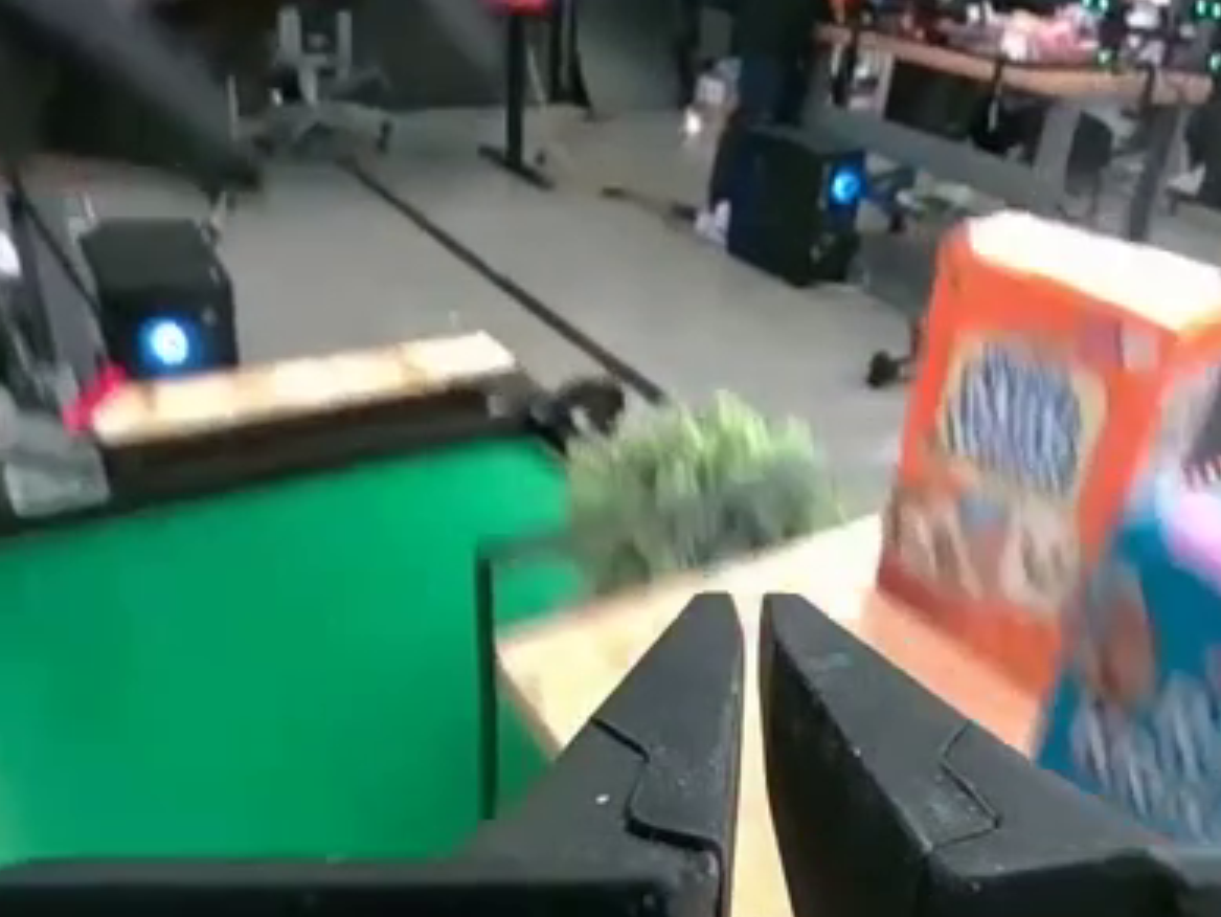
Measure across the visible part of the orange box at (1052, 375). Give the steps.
True size ≈ 12.7 cm
Edge pixels: (938, 622), (1115, 240)
Size in pixels = sqrt((1115 - 938)^2 + (622 - 240)^2) = 421 px
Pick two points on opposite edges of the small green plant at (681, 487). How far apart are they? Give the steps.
True size ≈ 11.5 cm
Edge pixels: (572, 519), (816, 449)
Size in pixels = sqrt((816 - 572)^2 + (519 - 449)^2) = 254 px
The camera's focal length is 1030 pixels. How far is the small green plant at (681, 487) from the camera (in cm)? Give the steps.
Depth = focal length * true size / size in pixels = 1030 * 11.5 / 254 = 46.6 cm
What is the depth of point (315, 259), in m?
3.606
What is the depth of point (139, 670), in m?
0.500
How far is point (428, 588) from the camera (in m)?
0.576
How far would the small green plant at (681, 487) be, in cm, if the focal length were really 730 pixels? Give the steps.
Depth = focal length * true size / size in pixels = 730 * 11.5 / 254 = 33.1 cm
